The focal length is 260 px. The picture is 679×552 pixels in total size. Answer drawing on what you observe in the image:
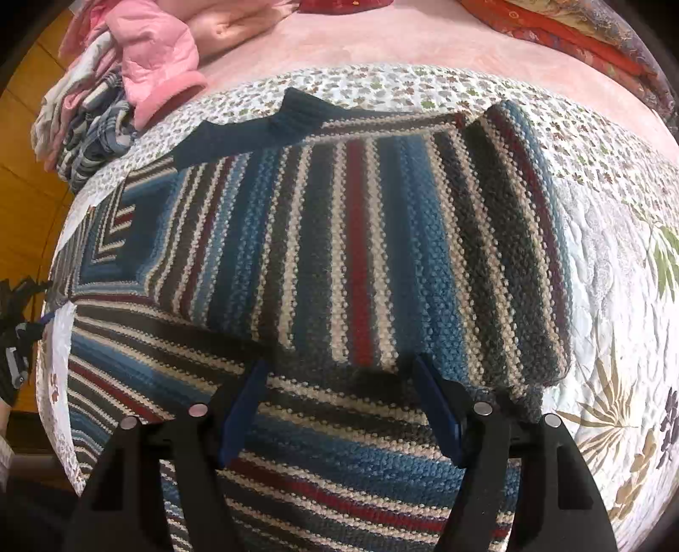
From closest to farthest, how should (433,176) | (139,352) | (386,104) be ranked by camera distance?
(433,176) → (139,352) → (386,104)

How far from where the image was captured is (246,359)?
14.9 centimetres

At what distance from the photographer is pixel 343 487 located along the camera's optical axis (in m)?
0.118

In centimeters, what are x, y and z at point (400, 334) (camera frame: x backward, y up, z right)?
(-12.6, -2.2, 3.0)

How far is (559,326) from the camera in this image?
0.093 meters

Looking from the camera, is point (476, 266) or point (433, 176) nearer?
point (476, 266)

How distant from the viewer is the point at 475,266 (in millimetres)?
117

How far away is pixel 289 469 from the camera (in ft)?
0.418

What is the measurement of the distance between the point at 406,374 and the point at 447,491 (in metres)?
0.077

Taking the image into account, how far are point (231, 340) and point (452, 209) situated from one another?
6.12 inches

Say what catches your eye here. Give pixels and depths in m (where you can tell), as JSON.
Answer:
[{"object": "knitted sweater", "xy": [339, 263], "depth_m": 0.142}, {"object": "white floral quilt", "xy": [615, 297]}]

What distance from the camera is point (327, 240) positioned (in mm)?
147

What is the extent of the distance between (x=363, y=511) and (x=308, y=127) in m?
0.278

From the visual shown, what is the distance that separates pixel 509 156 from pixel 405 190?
2.69 inches

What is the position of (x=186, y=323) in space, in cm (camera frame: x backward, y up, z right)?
(-16.7, -2.5, -11.2)

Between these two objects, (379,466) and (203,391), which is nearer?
(379,466)

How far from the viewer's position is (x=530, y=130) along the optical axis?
104 mm

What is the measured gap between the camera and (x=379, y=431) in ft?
0.405
